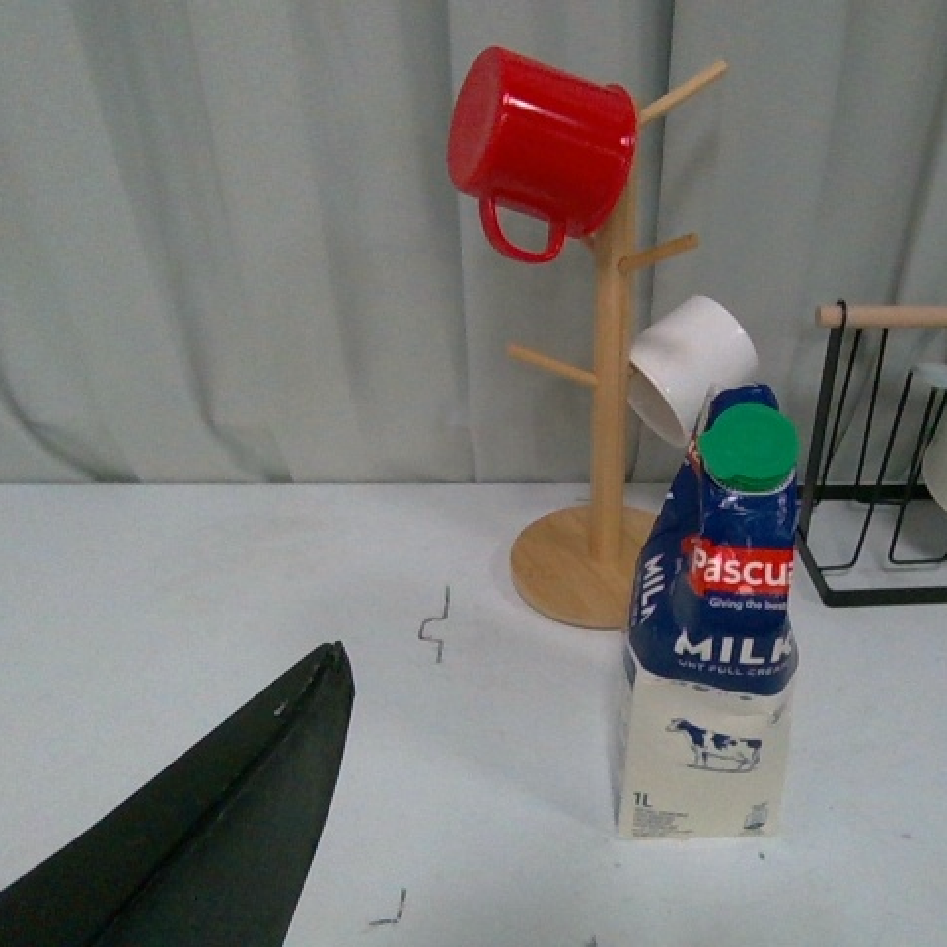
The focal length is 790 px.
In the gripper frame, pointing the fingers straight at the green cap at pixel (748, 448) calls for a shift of 4cm right and 5cm down.
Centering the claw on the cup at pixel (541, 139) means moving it 3cm left and 3cm up.
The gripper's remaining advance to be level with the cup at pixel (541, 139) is 30cm.
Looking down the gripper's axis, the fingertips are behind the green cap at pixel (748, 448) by 15cm.
